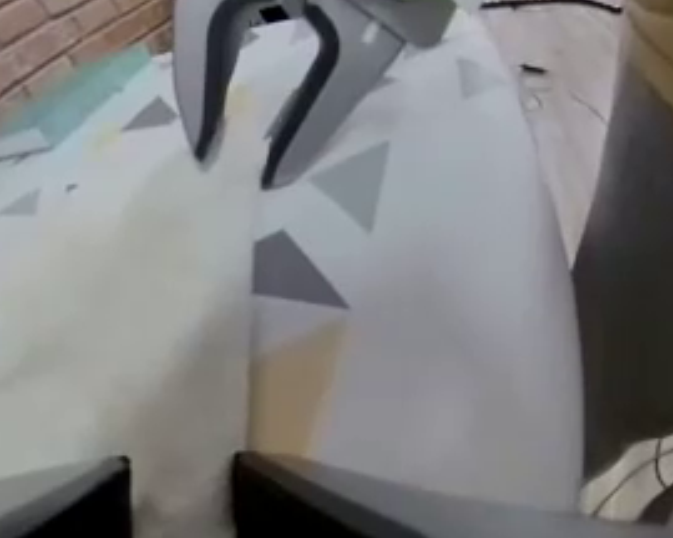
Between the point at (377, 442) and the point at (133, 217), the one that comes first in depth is the point at (377, 442).
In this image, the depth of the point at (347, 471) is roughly 11.0cm.
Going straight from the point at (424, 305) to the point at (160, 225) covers 14.2cm.
